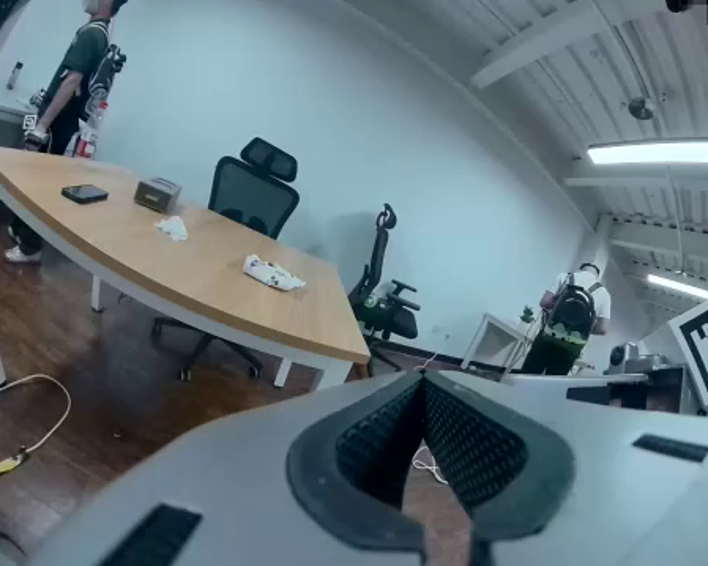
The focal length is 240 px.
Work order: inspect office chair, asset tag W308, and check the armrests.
> What's the camera depth reading for pixel (543, 259)?
8.2 ft
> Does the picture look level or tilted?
The picture looks tilted, with the room leaning at an angle.
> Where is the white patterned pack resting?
On the wooden table
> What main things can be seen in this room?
There is a wooden table with a few small items on it, two office chairs, two people, ceiling lights and a dark gripper in front.
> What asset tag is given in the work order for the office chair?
The asset tag given is W308.
> which one closer to camera, the long light wooden table at (207, 286) or the flat white patterned pack at (273, 273)?
the long light wooden table
